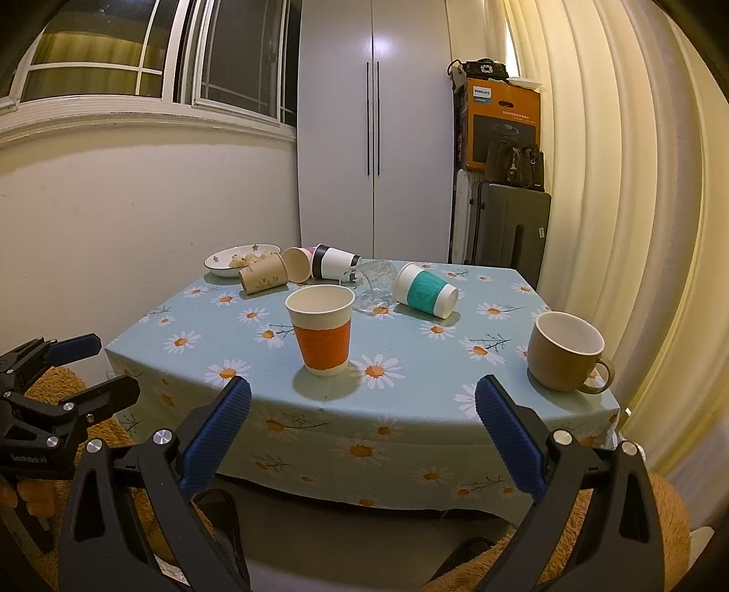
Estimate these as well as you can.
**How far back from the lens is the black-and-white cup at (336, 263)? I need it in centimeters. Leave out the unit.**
55.5

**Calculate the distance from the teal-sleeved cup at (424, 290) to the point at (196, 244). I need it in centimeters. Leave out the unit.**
89.5

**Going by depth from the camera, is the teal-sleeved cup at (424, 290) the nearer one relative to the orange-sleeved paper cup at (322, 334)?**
no

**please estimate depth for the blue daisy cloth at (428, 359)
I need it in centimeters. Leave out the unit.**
34.7

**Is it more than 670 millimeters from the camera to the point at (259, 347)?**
no

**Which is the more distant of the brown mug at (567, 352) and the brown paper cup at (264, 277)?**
brown paper cup

